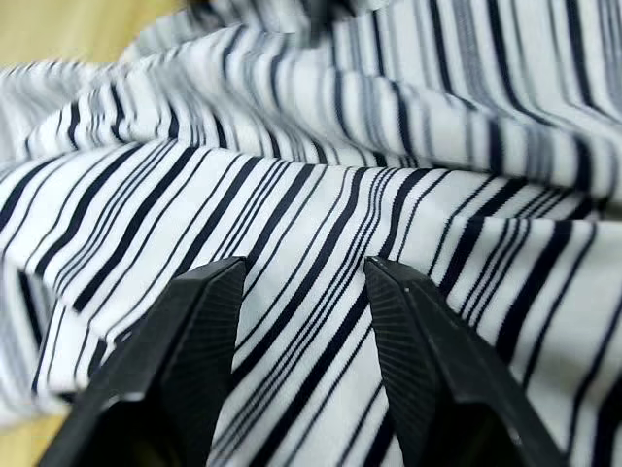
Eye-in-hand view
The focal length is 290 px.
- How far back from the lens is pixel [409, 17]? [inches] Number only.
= 4.5
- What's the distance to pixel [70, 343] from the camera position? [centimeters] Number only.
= 11.2
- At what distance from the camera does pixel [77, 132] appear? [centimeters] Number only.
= 13.7
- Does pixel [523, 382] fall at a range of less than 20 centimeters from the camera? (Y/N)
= Y
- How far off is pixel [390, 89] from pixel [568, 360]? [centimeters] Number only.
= 9.9
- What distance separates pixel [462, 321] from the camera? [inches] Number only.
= 2.5
